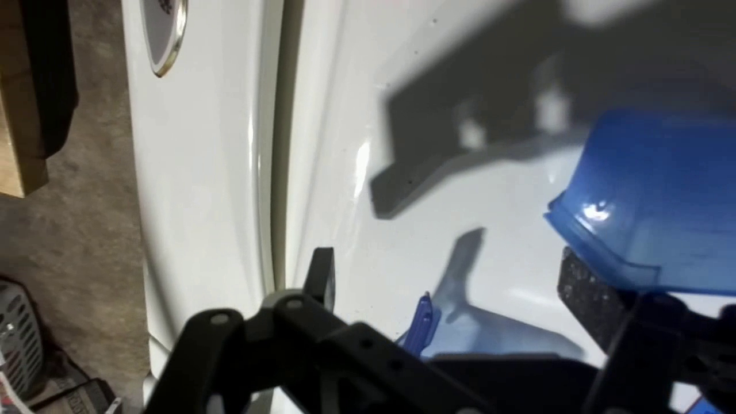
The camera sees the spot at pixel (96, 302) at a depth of 148cm.
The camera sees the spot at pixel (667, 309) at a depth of 11cm.
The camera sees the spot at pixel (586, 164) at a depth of 16cm.
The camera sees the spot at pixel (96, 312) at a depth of 151cm.
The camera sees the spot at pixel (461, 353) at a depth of 10cm.
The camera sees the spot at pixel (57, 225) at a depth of 131cm.
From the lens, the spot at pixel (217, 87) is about 19cm away.
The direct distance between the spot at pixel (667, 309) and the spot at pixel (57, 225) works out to 159cm.
